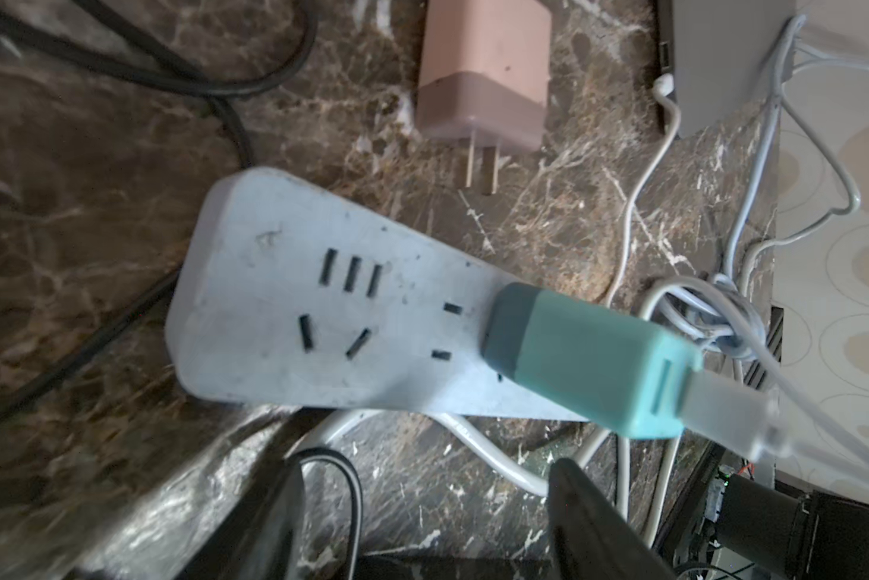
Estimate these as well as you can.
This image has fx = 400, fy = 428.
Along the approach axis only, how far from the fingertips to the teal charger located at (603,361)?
approx. 1 cm
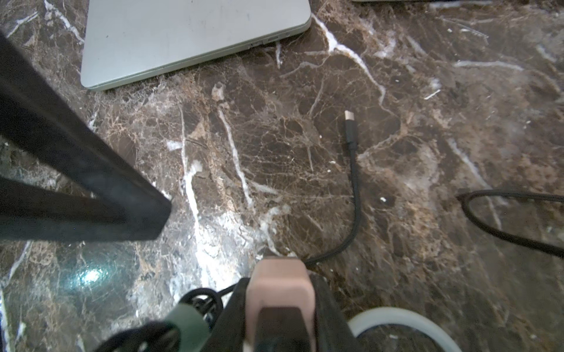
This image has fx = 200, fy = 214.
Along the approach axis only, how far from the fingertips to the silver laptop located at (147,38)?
approx. 15 cm
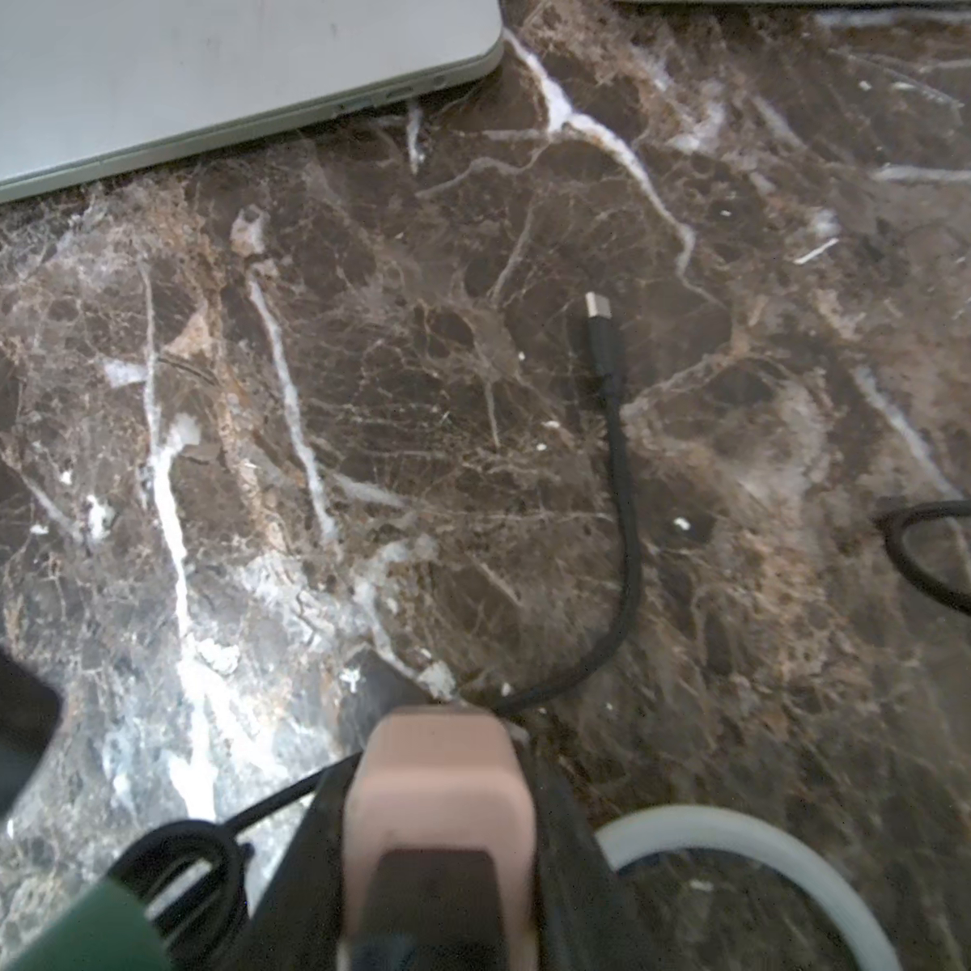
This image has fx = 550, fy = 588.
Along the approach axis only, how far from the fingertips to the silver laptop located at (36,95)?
approx. 15 cm
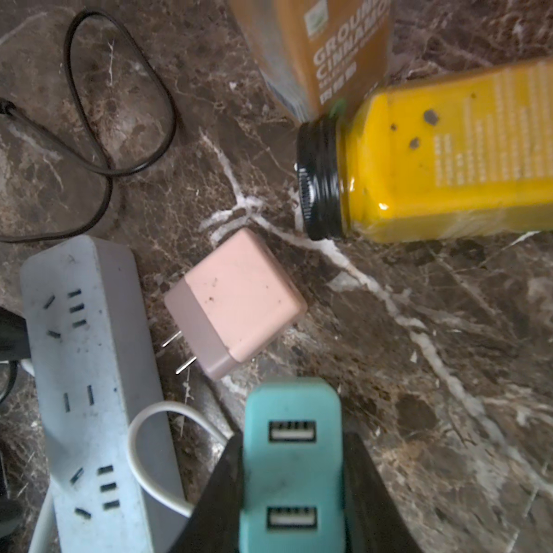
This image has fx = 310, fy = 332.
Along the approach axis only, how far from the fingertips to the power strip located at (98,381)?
approx. 3 cm
